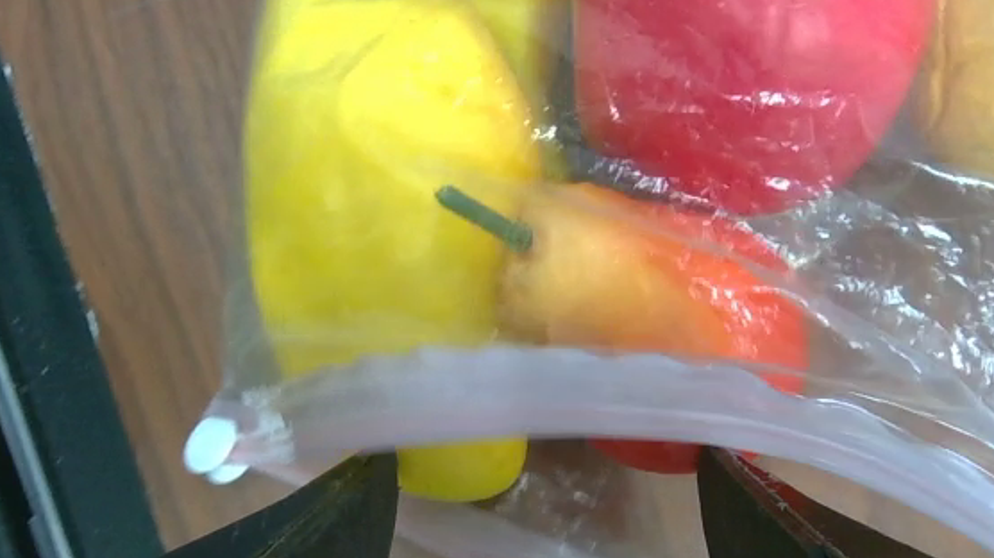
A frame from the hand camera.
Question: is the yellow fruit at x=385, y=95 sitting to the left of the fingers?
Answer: Yep

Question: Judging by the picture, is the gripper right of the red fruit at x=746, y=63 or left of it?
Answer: Left

